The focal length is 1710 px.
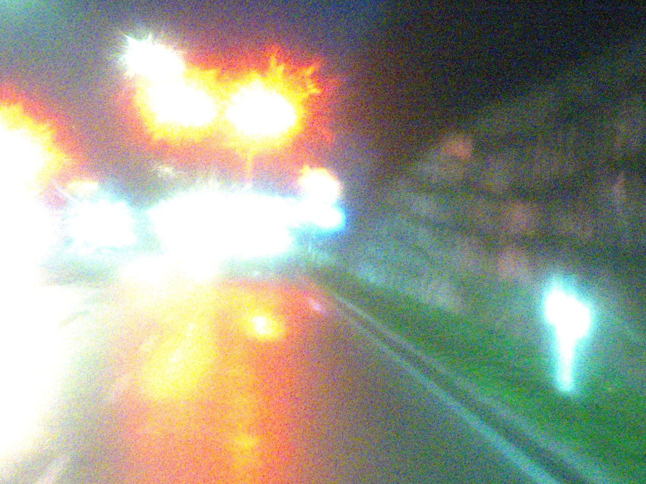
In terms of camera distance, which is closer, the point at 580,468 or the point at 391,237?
the point at 580,468

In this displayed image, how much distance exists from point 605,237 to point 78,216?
6362cm

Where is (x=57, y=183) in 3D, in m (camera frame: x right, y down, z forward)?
(-12.13, -2.65, 77.92)

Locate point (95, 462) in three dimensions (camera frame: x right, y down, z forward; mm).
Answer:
(-1485, 1434, 11141)

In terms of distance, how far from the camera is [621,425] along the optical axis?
1264 centimetres

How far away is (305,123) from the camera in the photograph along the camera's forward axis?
227ft

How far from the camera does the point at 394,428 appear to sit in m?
13.2

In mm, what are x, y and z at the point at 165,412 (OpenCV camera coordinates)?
(-1292, 1395, 14043)

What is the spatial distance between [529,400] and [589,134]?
433cm

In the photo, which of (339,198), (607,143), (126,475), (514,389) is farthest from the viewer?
(339,198)

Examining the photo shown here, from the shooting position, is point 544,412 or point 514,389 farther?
point 514,389

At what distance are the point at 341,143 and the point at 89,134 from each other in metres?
14.5

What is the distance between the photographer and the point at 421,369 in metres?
19.3

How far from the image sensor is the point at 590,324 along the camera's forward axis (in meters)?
14.1

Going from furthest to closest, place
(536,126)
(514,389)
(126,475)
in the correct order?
(536,126) > (514,389) > (126,475)

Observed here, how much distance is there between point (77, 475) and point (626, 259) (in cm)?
553

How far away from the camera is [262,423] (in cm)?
1340

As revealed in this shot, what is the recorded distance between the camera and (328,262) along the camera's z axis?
2726 inches

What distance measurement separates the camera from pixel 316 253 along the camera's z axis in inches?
2724

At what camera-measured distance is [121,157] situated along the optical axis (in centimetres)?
7834

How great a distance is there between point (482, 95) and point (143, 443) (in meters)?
40.6

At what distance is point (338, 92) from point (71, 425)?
56.6 m

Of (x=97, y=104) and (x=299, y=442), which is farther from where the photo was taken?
(x=97, y=104)
